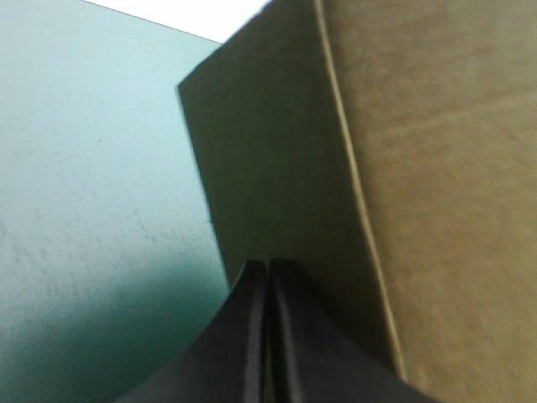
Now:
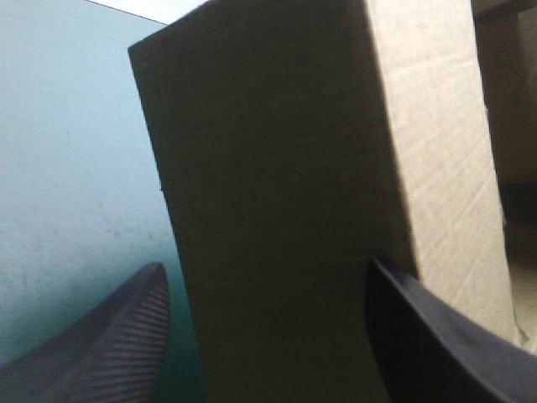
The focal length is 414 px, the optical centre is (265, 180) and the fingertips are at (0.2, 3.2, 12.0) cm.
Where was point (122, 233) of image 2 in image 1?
[159, 240]
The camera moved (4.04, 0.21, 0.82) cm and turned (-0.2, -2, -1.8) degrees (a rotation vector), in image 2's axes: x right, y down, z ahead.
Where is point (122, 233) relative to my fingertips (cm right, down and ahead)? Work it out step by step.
Same point in image 1: (159, 240)
Lens distortion: small
Without the rotation = (159, 240) rotated by (0.2, 2, 1.8) degrees = (173, 235)
Shift in x = 173 - 122 = 51 px
Pixels from centre = 173 - 265 = -92 px
Depth = (focal length × move right - pixels from centre × move ahead) / shift = (414 × 4.04 - (-92) × 0.82) / 51 = (1672.56 - (-75.44)) / 51 = 1748 / 51 = 34.3 cm
Right of the camera = (x - centre x) × depth / focal length = (122 - 265) × 34.3 / 414 = -11.8 cm
Down from the camera = (y - centre y) × depth / focal length = (233 - 180) × 34.3 / 414 = 4.4 cm
Offset = (right, down, depth) - fingertips = (-11.8, 4.4, 34.3) - (0.2, 3.2, 12.0) = (-12.0, 1.2, 22.3) cm
Would closing now pinch that exact spot? no
